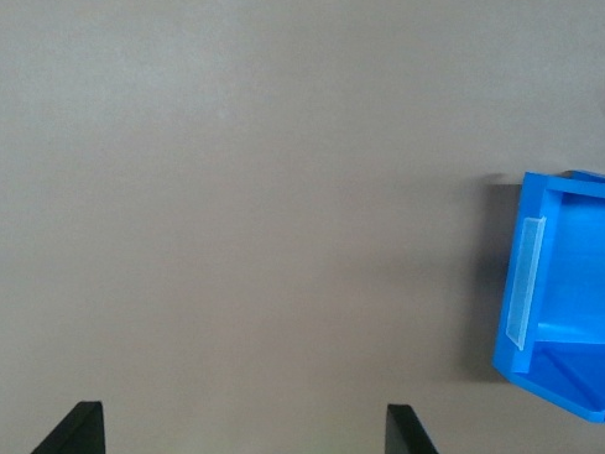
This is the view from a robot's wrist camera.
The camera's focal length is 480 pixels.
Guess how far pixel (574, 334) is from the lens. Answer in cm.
66.1 centimeters.
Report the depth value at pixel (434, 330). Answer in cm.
65.7 centimeters.
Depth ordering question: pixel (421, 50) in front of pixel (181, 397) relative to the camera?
Yep.
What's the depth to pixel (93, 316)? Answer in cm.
65.8 centimeters.
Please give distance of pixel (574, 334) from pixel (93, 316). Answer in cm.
66.7 centimeters.
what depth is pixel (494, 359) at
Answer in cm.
65.4 centimeters.
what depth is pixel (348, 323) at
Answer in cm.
65.8 centimeters.
